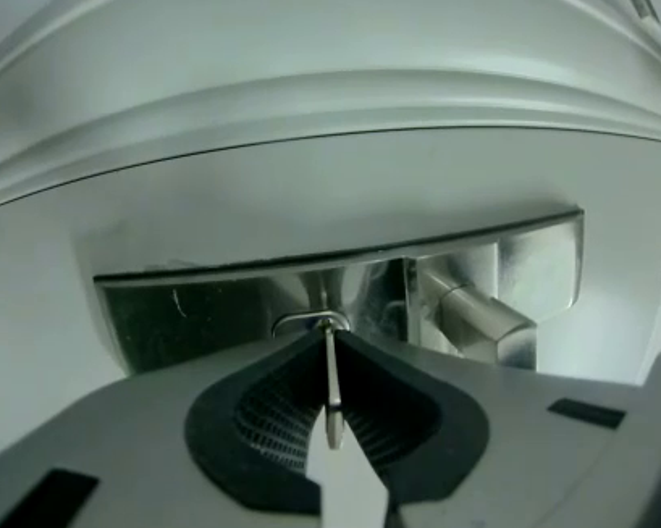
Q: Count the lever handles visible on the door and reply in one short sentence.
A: There is one lever handle.
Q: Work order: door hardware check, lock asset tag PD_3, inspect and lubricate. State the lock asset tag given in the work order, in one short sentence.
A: The lock asset tag is PD_3.
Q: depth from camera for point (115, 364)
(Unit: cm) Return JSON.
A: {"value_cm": 12.6}
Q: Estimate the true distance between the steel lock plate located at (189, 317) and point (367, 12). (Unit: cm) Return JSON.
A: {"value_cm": 17.5}
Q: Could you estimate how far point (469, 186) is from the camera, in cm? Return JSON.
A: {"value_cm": 11.8}
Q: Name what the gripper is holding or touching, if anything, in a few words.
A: A metal key
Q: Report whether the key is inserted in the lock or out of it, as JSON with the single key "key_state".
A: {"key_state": "inserted"}
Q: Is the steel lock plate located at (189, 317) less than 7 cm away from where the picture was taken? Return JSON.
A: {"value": false}
